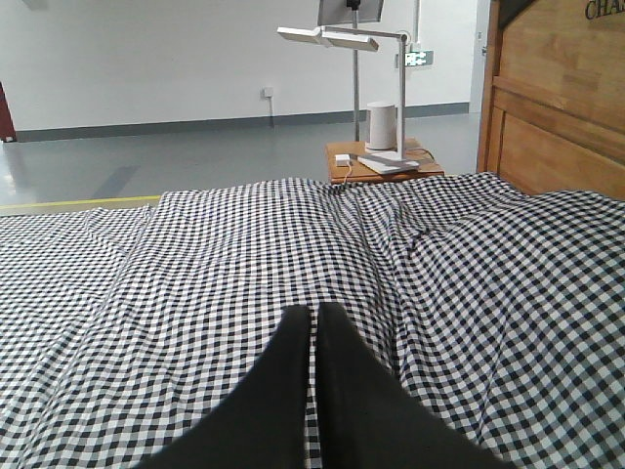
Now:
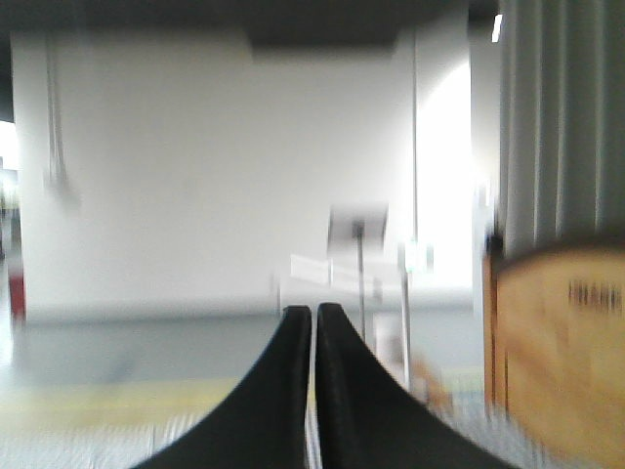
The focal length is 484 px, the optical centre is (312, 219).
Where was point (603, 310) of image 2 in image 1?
[622, 16]
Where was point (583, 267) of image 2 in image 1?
out of view
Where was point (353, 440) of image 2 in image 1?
on the gripper
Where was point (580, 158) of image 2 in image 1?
out of view
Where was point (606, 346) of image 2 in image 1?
[621, 56]
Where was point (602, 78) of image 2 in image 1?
out of view
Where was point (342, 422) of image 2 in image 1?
on the gripper
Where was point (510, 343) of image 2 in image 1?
[511, 91]
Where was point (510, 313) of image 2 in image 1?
[515, 57]
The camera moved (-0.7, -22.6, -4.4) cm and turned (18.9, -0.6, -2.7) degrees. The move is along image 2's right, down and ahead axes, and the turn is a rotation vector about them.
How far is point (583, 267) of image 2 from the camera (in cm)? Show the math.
Same point in image 1: out of view, so can't triangulate
Estimated depth: about 109.6 cm
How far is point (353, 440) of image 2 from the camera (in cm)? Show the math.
Same point in image 1: it moves with the camera, so can't triangulate
Estimated depth: about 6.6 cm
